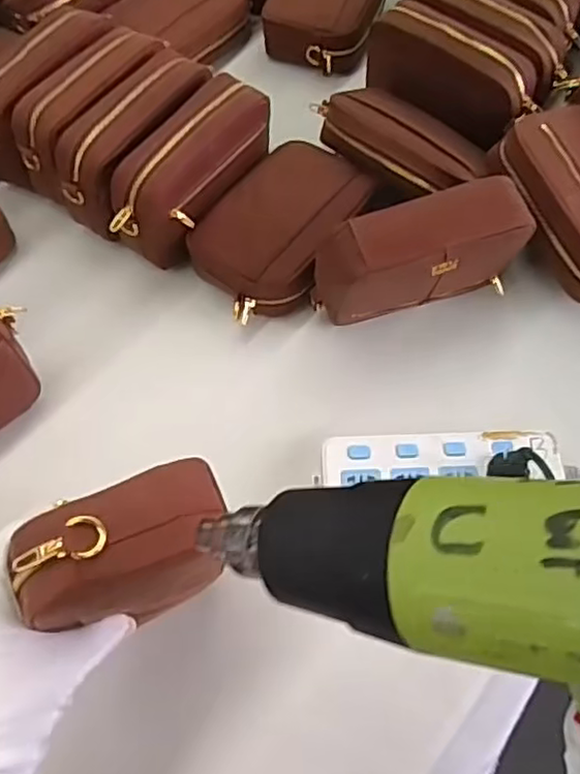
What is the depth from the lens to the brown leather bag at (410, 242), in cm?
62.1
